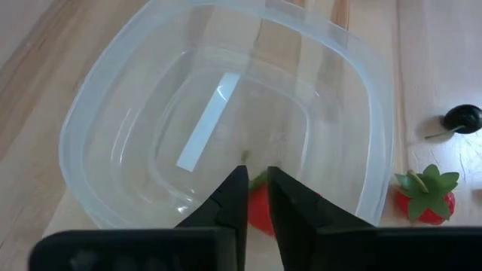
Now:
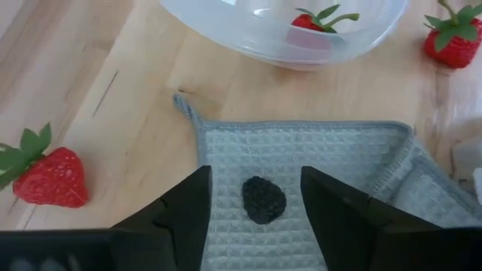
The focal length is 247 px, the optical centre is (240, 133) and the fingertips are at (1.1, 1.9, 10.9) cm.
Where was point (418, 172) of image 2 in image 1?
out of view
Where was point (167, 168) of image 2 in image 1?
out of view
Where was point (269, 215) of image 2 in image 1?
out of view
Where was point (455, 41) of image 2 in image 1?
[429, 213]
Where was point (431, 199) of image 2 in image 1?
out of view
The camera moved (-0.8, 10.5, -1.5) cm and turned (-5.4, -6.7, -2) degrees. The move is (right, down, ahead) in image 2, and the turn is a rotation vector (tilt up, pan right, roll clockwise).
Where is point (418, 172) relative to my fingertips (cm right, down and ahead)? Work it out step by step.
In image 1: out of view, so can't triangulate
Depth: about 13.7 cm
Right of the camera = (x - centre x) * depth / focal length = (418 - 240) * 13.7 / 247 = 9.9 cm
Down from the camera = (y - centre y) * depth / focal length = (172 - 133) * 13.7 / 247 = 2.2 cm
Offset = (right, down, depth) - fingertips = (9.9, 2.2, 13.7) - (1.1, 1.9, 10.9) = (8.8, 0.3, 2.8) cm
Would closing now pinch that exact spot? no
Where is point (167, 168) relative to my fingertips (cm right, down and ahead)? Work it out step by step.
In image 1: out of view, so can't triangulate
Depth: about 15.1 cm
Right of the camera = (x - centre x) * depth / focal length = (167 - 240) * 15.1 / 247 = -4.5 cm
Down from the camera = (y - centre y) * depth / focal length = (168 - 133) * 15.1 / 247 = 2.1 cm
Offset = (right, down, depth) - fingertips = (-4.5, 2.1, 15.1) - (1.1, 1.9, 10.9) = (-5.6, 0.2, 4.2) cm
Would closing now pinch that exact spot? no
